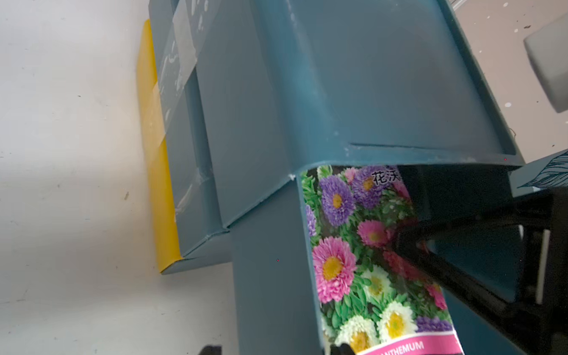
camera-to-point at [186, 90] distance: 17 centimeters.
camera-to-point at [1, 215] distance: 21 centimeters.
estimated 3D distance, the point at [2, 236] to the point at [544, 59]: 33 centimeters.
3D distance between the point at [1, 215] and the point at [409, 6]: 31 centimeters.
range the point at [385, 235] to the point at [100, 210]: 23 centimeters.
the point at [409, 6] distance from lens: 18 centimeters.
camera depth of the point at [2, 236]: 20 centimeters.
